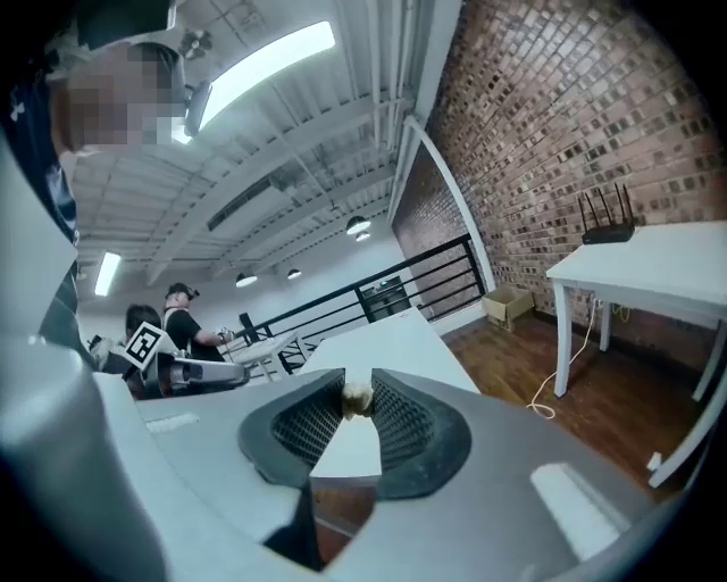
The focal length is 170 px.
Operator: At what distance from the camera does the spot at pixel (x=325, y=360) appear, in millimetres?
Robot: 700 millimetres.
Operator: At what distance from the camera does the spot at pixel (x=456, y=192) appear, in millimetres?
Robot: 1507 millimetres.
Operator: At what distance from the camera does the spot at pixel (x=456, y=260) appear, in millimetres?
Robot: 1816 millimetres.
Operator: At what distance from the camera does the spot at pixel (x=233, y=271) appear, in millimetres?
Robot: 4387 millimetres.
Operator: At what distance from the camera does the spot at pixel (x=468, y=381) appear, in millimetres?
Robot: 291 millimetres.
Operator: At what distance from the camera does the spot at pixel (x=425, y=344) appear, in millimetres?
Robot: 511 millimetres.
